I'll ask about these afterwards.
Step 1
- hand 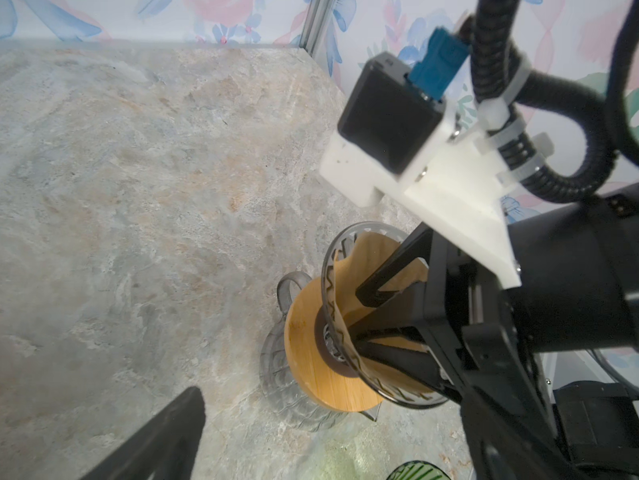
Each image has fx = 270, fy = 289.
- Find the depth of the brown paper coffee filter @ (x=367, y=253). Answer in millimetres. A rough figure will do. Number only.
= 191
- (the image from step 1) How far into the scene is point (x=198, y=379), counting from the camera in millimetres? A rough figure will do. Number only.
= 253
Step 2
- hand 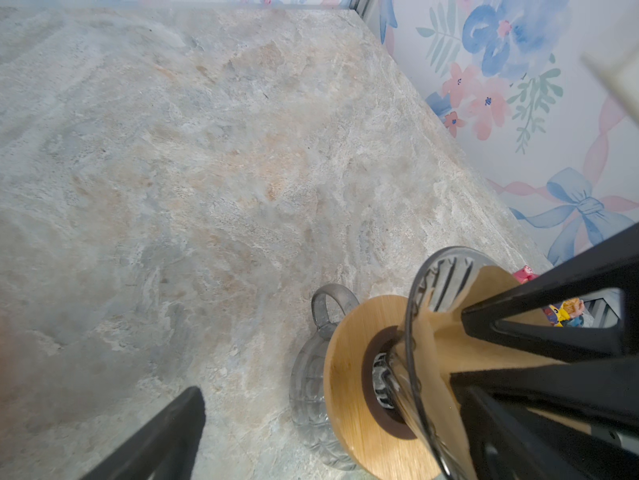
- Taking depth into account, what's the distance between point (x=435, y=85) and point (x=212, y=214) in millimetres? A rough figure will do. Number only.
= 516
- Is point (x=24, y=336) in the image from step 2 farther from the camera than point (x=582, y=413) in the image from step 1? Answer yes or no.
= no
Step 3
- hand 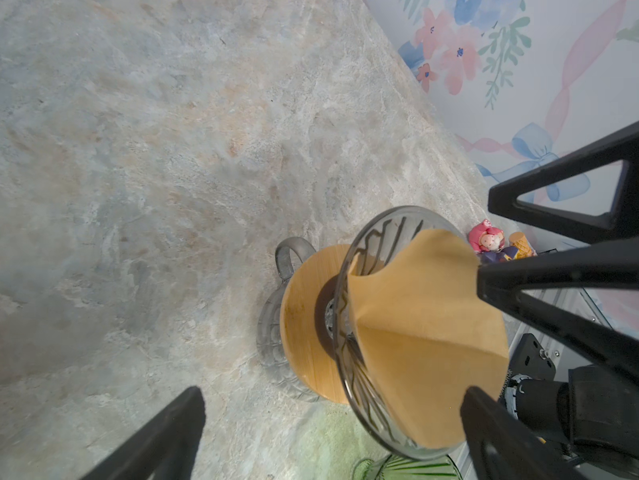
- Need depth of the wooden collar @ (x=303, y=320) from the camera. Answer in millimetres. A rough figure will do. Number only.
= 171
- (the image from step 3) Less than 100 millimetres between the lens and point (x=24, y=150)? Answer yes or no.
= no
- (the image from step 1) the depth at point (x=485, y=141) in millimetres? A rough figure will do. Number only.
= 95
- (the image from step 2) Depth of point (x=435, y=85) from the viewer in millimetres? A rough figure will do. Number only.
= 546
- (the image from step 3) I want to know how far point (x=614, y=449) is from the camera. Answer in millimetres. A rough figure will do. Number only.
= 228
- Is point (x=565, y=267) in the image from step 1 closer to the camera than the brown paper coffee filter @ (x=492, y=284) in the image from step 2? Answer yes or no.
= yes
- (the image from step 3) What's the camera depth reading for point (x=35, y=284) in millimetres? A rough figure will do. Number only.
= 217
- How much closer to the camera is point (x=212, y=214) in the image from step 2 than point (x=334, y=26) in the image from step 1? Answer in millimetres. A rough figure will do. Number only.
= 346
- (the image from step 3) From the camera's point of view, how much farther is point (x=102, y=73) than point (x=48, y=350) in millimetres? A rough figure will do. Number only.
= 78
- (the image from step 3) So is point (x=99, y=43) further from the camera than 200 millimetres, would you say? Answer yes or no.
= yes
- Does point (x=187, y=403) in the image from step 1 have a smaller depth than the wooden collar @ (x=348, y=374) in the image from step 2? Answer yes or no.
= yes
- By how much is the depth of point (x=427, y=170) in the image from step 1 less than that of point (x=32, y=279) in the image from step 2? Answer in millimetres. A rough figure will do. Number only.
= 114
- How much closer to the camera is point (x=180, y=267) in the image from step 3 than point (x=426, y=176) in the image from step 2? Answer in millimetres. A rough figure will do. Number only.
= 169
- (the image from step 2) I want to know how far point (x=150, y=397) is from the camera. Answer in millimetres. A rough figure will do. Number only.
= 210
